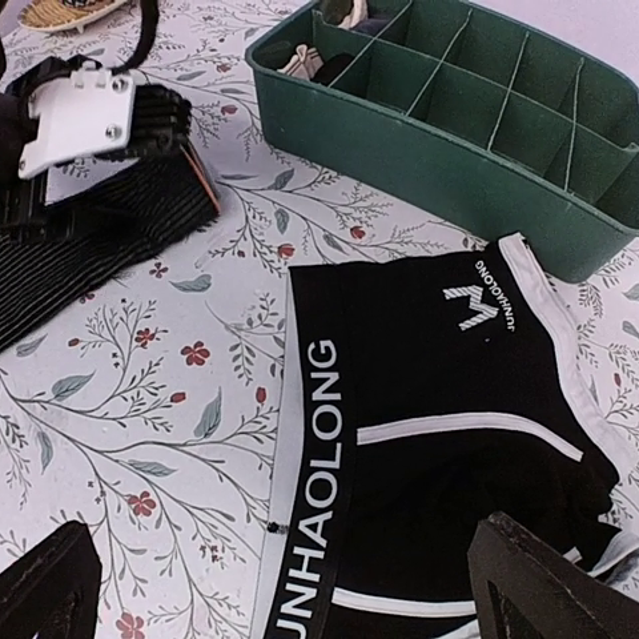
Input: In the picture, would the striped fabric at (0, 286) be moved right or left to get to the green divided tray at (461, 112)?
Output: Right.
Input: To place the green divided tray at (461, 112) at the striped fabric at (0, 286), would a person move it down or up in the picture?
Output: Down.
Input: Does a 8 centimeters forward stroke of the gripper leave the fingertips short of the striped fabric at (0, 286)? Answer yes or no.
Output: Yes.
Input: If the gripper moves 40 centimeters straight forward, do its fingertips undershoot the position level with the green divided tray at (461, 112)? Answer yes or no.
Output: No.
